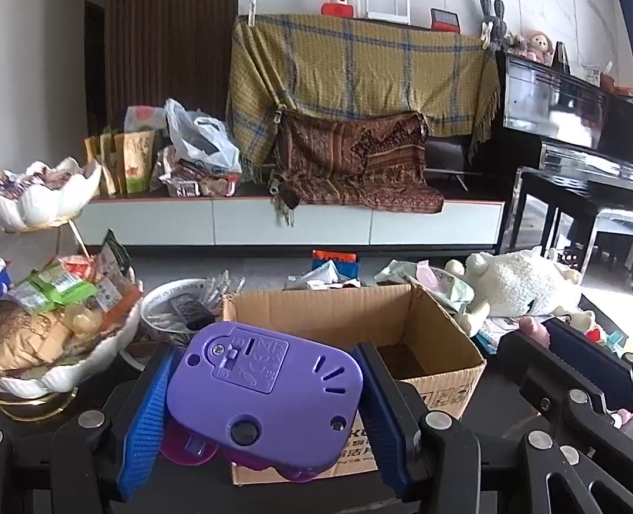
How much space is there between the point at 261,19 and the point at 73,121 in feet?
8.742

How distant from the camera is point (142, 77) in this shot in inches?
57.45

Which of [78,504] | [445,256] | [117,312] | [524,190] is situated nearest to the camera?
[78,504]

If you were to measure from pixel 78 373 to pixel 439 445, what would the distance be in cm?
37.1

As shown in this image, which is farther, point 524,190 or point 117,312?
point 524,190

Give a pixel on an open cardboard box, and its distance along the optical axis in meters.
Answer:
(416,340), 0.413 meters

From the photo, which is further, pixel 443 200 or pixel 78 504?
pixel 443 200

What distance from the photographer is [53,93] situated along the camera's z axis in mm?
2377

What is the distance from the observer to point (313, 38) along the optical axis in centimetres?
135.6

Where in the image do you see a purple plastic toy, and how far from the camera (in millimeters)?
(264,400), 93 millimeters

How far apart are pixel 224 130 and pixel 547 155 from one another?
4.637ft

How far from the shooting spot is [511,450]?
0.072 meters

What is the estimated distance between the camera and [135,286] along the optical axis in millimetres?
410

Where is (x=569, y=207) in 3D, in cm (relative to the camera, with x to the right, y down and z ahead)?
(136.8, -25.8, 158.2)

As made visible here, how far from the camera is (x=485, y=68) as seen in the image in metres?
1.447

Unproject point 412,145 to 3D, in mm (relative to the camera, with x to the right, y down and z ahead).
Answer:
(459, -512, 1596)

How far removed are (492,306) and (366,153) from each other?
1.170 m

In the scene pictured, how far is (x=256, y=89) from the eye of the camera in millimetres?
1399

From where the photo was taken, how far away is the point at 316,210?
4.709 feet
